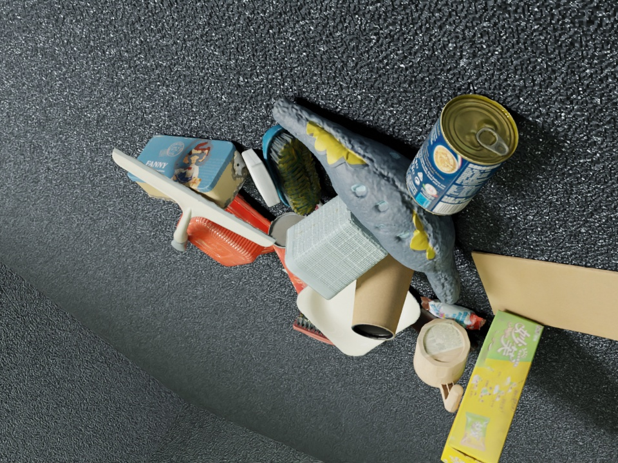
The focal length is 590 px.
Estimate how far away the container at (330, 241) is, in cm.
78.3
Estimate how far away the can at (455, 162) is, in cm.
58.4
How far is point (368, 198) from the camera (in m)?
0.652
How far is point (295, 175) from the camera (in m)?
0.740
